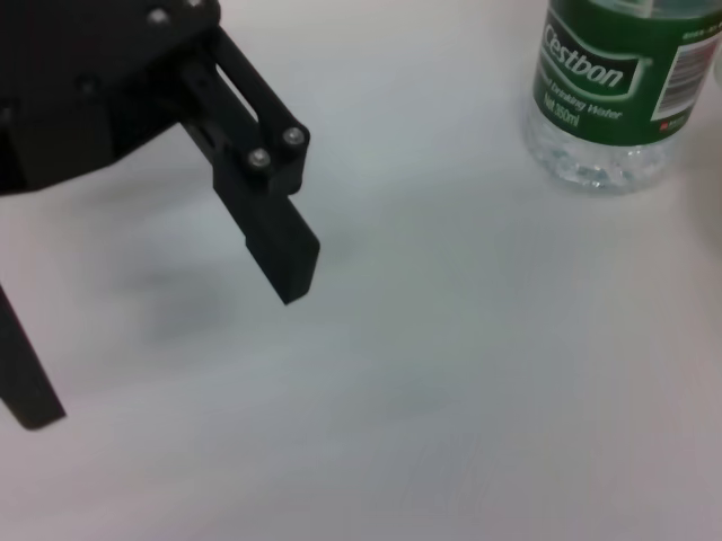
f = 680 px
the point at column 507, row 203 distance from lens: 10.8 inches.
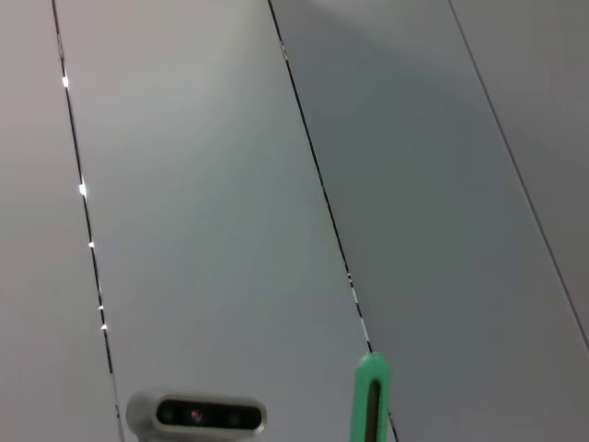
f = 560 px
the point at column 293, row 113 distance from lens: 41.3 inches.
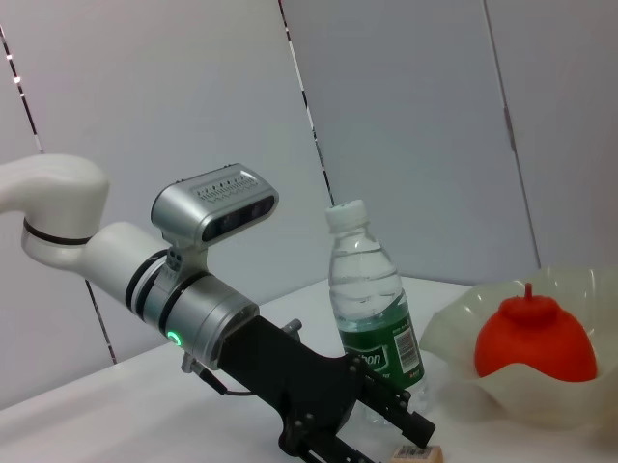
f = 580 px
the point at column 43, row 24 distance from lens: 31.0 inches.
